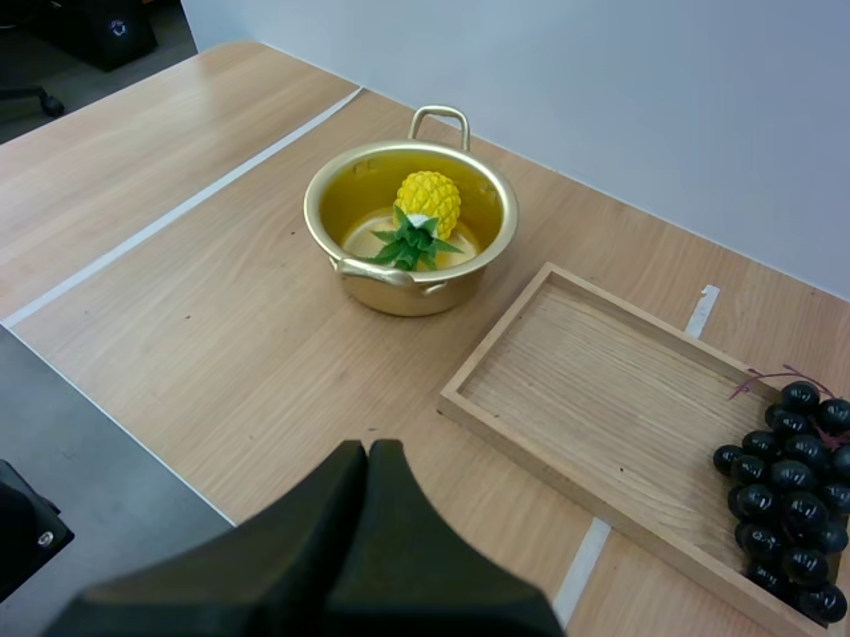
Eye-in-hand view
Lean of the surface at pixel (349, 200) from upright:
14 degrees
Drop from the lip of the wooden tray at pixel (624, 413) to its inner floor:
15 millimeters
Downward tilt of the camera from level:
53 degrees
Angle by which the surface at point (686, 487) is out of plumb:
89 degrees
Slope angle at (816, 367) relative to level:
0 degrees
